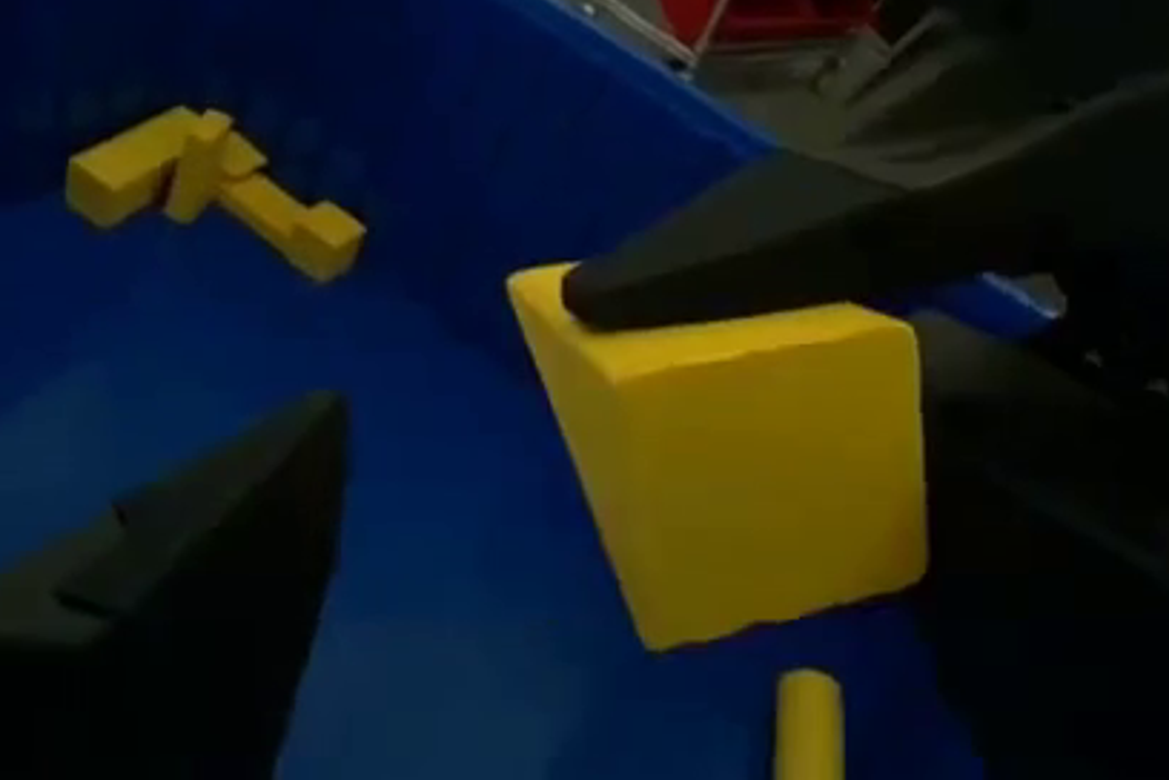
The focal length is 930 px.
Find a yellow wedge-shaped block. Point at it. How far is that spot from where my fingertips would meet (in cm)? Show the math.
Where the fingertips would meet: at (616, 434), depth: about 11.0 cm
Yellow wedge-shaped block: at (201, 150), depth: about 50.4 cm
Forward = object depth - fingertip depth = 50.4 - 11.0 = 39.4 cm
Right of the fingertips: about -18.9 cm
Down from the fingertips: about -8.5 cm
Distance = sqrt(forward^2 + right^2 + down^2) = sqrt(39.4^2 + (-18.9)^2 + (-8.5)^2) = 44.5 cm
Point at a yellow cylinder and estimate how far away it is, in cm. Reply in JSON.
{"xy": [806, 724], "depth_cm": 40.9}
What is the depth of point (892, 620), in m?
0.489
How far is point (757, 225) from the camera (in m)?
0.112
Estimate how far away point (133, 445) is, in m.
0.410
